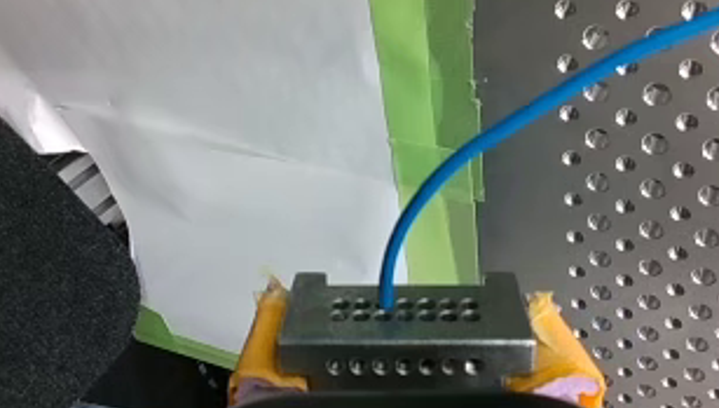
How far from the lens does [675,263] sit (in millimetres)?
276

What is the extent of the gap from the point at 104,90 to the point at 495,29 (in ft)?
0.89

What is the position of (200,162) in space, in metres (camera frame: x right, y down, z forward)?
(-0.093, -0.024, 0.417)

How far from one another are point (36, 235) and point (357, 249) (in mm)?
253

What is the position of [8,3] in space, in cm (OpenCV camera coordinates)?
(-20.3, -11.6, 42.2)

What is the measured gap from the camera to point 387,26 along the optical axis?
0.28 meters

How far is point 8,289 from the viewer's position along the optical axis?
482mm

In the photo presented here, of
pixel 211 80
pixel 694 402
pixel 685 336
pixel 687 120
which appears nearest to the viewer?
pixel 687 120

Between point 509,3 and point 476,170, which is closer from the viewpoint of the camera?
point 509,3

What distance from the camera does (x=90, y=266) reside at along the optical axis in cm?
52.0

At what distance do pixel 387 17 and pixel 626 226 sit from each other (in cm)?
12.5

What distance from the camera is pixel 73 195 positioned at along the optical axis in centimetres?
52.0

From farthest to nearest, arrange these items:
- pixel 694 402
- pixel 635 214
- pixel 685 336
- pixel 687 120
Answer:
pixel 694 402, pixel 685 336, pixel 635 214, pixel 687 120

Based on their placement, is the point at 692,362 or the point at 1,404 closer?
the point at 692,362

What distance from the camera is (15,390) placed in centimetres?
48.0

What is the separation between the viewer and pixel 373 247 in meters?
0.36

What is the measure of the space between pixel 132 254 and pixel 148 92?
173mm

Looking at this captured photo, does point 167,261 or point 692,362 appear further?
point 167,261

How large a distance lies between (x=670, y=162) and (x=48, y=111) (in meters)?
0.40

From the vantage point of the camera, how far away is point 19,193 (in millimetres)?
494

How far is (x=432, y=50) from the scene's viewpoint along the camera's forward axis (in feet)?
0.89

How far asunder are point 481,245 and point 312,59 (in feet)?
0.37

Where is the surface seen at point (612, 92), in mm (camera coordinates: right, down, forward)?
(89, -39, 245)
